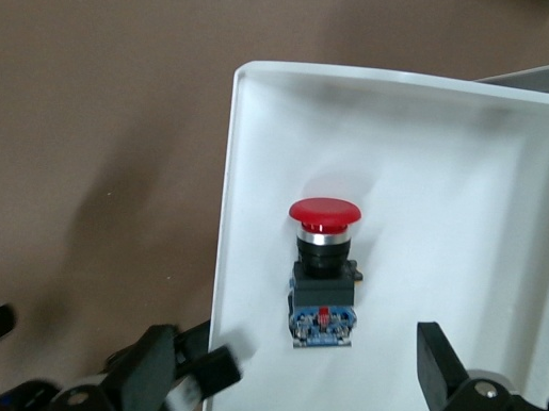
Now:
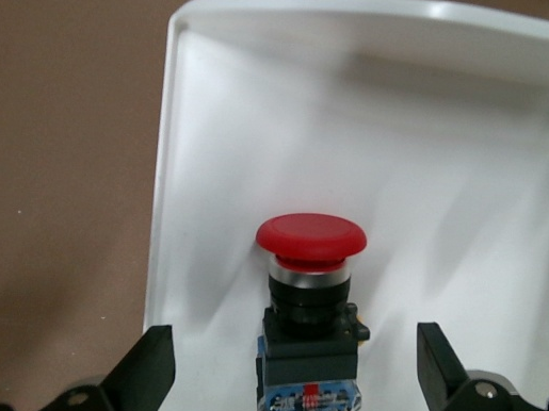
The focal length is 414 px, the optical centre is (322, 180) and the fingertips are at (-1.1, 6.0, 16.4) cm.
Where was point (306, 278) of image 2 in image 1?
[321, 238]
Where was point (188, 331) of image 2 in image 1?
[243, 272]
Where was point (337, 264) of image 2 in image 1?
[341, 230]
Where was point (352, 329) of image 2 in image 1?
[351, 274]
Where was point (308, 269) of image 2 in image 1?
[322, 233]
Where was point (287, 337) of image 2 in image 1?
[308, 276]
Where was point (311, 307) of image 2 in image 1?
[324, 257]
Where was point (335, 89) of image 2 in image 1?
[344, 115]
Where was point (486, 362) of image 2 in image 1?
[451, 308]
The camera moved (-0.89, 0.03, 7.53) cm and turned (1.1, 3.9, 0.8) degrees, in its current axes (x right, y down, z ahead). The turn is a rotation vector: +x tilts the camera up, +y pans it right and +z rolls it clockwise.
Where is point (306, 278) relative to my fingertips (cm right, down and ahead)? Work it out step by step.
Same point in image 1: (321, 238)
Lens distortion: small
With the camera's turn undone = (321, 238) rotated by (-1.1, -3.9, -0.8) degrees = (294, 246)
Parallax in y = 246 − 278 = -32 px
Pixels from centre = 246 − 180 = 66 px
Depth = (focal length × move down − pixels from centre × move ahead) ÷ parallax = (414 × 0.03 − 66 × 7.53) ÷ (-32) = (12.42 − 496.98) ÷ (-32) = -484.56 ÷ (-32) = 15.1 cm
Right of the camera = (x − centre x) × depth ÷ focal length = (306 − 322) × 15.1 ÷ 414 = -0.6 cm
Down from the camera = (y − centre y) × depth ÷ focal length = (278 − 180) × 15.1 ÷ 414 = 3.6 cm
Offset = (right, down, depth) − fingertips = (-0.6, 3.6, 15.1) − (-1.1, 6.0, 16.4) = (0.5, -2.4, -1.3) cm
Between the fingers? no
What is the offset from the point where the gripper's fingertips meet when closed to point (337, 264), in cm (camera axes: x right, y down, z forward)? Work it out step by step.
Same point in image 1: (341, 230)
Lens distortion: small
With the camera's turn undone = (341, 230) rotated by (-1.1, -3.9, -0.8) degrees = (314, 238)
Parallax in y = 238 − 264 = -26 px
Pixels from centre = 238 − 180 = 58 px
Depth = (focal length × move down − pixels from centre × move ahead) ÷ parallax = (414 × 0.03 − 58 × 7.53) ÷ (-26) = (12.42 − 436.74) ÷ (-26) = -424.32 ÷ (-26) = 16.3 cm
Right of the camera = (x − centre x) × depth ÷ focal length = (337 − 322) × 16.3 ÷ 414 = 0.6 cm
Down from the camera = (y − centre y) × depth ÷ focal length = (264 − 180) × 16.3 ÷ 414 = 3.3 cm
Offset = (right, down, depth) − fingertips = (0.6, 3.3, 16.3) − (-1.1, 6.0, 16.4) = (1.7, -2.7, -0.1) cm
Between the fingers? no
